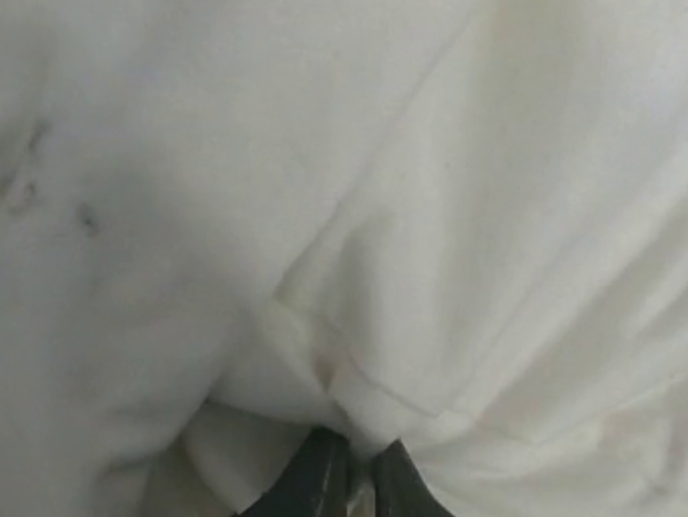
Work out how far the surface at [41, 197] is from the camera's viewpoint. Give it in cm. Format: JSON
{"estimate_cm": 11.2}

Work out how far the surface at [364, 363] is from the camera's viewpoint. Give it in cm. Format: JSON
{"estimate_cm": 12.7}

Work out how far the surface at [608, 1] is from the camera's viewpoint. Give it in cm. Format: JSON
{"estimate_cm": 13.3}

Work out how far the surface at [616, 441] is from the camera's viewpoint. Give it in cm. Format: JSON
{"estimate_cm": 15.3}

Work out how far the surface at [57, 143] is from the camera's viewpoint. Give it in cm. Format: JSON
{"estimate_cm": 11.1}

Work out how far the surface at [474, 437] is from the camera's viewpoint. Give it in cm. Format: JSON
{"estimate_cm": 13.9}

